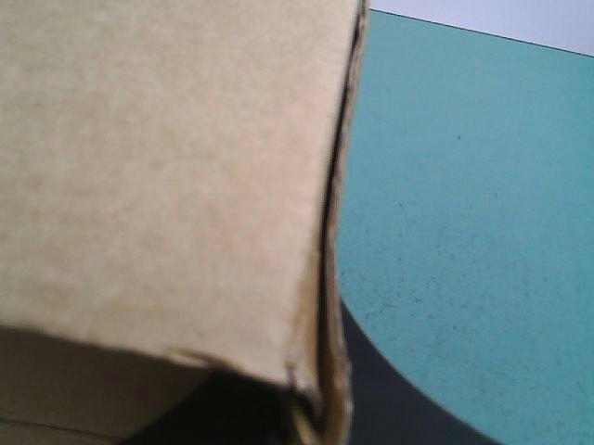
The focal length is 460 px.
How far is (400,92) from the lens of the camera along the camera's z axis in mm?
398

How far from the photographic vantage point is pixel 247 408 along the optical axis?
0.068 m

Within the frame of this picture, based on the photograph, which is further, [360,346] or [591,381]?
[591,381]

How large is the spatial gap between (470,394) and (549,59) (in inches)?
13.43

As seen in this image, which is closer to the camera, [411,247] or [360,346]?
[360,346]

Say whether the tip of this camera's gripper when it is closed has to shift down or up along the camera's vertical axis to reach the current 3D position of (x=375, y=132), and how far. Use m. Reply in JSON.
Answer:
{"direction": "up", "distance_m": 0.088}

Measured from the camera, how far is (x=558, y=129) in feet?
1.313

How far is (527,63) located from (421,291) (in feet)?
0.901

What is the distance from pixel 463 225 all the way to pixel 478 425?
0.431 feet

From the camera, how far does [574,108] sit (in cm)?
41.7

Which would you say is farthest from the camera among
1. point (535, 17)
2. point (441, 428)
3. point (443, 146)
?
point (535, 17)

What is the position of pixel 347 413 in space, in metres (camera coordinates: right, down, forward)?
(0.007, 0.031, 0.066)

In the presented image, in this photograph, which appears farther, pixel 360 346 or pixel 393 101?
pixel 393 101

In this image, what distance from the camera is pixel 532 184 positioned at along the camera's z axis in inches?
14.31

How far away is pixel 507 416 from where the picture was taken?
0.267 m

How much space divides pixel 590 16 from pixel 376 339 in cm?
38.6

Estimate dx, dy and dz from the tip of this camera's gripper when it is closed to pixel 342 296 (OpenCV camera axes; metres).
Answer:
(0.028, 0.028, 0.169)

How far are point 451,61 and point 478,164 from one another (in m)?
0.118

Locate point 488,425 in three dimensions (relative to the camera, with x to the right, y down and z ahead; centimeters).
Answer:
(10.9, 12.8, 26.3)

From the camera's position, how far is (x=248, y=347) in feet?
0.269

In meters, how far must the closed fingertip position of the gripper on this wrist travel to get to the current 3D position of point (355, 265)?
0.186

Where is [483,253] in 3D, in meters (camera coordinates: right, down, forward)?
(0.131, 0.037, 0.323)

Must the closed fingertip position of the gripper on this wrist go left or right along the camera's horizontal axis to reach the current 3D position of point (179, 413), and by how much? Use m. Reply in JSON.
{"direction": "left", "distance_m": 0.018}

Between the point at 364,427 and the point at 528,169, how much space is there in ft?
1.183

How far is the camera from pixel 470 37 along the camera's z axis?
0.451 meters

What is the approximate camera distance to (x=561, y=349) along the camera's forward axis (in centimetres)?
29.3

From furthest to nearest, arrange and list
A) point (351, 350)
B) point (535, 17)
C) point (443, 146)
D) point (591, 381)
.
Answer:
point (535, 17) → point (443, 146) → point (591, 381) → point (351, 350)
